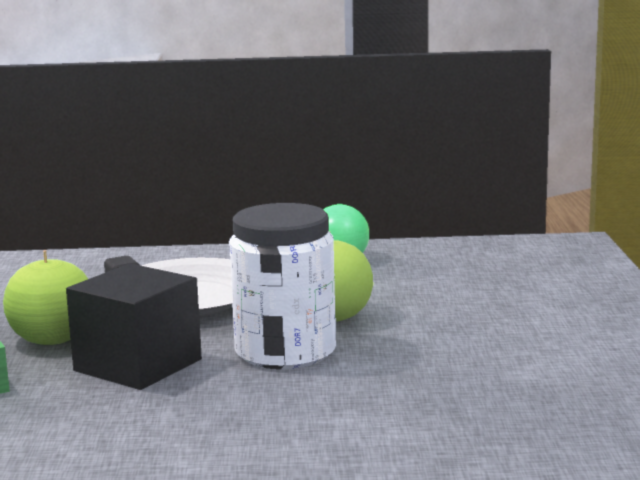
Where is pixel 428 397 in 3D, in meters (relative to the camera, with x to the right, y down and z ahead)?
(0.080, 0.116, 0.880)

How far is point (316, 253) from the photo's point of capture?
3.001 feet

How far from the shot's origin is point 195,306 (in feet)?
3.094

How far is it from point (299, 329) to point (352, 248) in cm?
12.5

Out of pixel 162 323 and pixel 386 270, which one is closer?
pixel 162 323

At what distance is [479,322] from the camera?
3.363 feet

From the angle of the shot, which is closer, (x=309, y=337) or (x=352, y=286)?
(x=309, y=337)

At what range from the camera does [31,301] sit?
96.2 centimetres

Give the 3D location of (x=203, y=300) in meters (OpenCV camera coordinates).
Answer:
(-0.105, 0.055, 1.084)

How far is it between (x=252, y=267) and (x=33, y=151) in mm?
754

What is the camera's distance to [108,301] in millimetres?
899

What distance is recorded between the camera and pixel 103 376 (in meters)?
0.924

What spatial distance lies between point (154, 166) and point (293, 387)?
0.744 m

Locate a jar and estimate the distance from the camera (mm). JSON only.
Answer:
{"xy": [283, 285], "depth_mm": 911}

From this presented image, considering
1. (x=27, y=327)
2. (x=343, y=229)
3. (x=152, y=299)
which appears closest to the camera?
(x=152, y=299)

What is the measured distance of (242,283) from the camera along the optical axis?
36.40 inches

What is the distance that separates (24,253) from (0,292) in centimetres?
12.4

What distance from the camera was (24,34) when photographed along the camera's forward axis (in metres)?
3.358
